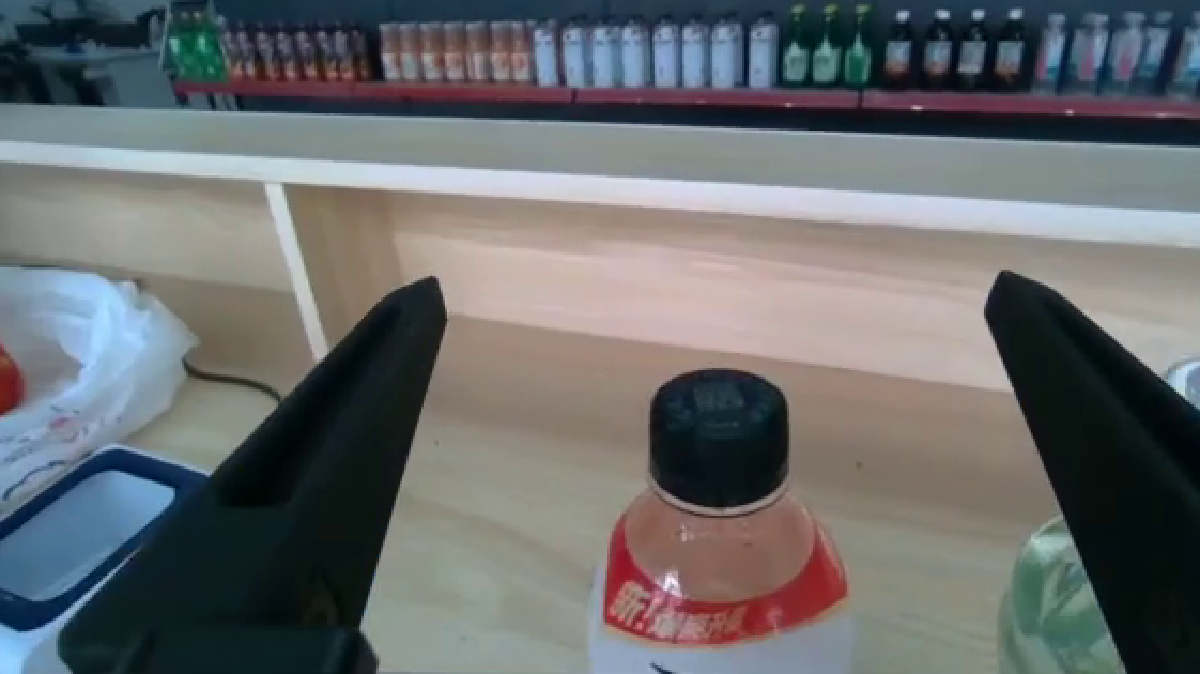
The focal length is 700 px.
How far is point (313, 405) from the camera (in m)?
0.091
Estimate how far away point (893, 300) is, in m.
0.468
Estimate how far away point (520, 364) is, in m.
0.539
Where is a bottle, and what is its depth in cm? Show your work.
Location: (897, 69)
Edges: (898, 11), (898, 88)
Span in pixels = 88 − 11 = 77 px
Real span ≈ 18.0 cm
Distance from the camera = focal length × real span ÷ span in pixels = 700 × 18.0 ÷ 77 = 163.6 cm
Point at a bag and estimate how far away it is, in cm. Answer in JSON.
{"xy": [99, 345], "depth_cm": 49.5}
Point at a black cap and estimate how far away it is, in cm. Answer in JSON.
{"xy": [717, 416], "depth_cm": 17.3}
